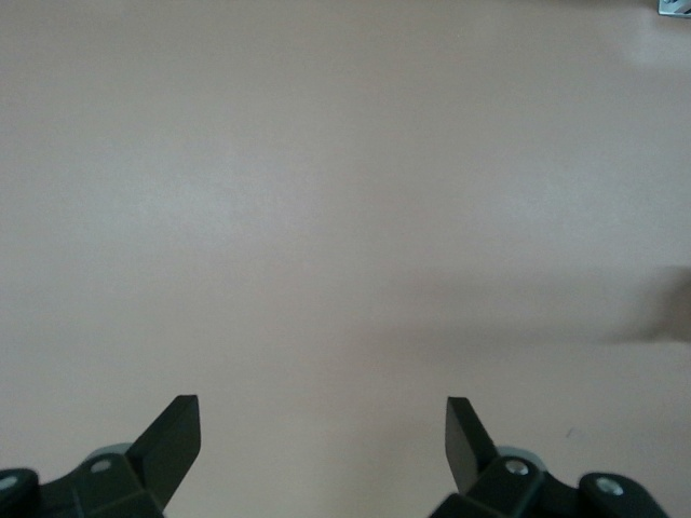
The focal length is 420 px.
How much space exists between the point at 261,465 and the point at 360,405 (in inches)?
7.15

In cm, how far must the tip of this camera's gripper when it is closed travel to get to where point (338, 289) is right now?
47.0

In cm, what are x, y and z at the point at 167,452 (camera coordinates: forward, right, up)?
(12.6, -5.5, -5.7)

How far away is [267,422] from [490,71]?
629mm

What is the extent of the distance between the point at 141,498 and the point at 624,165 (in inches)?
29.21

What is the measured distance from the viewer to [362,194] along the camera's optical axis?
24.57 inches

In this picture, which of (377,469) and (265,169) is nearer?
(265,169)

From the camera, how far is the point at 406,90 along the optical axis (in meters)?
0.61

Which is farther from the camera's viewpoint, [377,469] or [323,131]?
[377,469]

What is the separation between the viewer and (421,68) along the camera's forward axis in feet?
2.01

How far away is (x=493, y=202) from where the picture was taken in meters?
0.63

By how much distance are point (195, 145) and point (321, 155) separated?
7.25 inches

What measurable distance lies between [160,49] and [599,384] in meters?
0.84

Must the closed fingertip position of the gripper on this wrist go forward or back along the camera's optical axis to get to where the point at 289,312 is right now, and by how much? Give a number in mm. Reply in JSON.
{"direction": "forward", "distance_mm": 470}

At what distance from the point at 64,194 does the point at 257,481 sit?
1.724 ft

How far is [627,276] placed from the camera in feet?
2.12

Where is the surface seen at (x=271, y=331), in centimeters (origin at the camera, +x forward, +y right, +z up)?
(63.6, -11.7, -10.4)

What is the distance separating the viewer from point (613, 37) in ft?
2.02

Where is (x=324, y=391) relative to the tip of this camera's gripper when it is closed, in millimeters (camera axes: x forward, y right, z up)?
(481, -27, -135)

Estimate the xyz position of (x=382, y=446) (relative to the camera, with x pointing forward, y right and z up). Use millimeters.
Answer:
(654, 53, -287)

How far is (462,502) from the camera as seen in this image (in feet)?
0.29

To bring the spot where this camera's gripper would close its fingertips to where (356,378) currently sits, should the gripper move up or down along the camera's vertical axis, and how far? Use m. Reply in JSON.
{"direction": "down", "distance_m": 0.115}

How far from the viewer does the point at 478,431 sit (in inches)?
4.87

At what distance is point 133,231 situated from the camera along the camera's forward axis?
0.62 meters
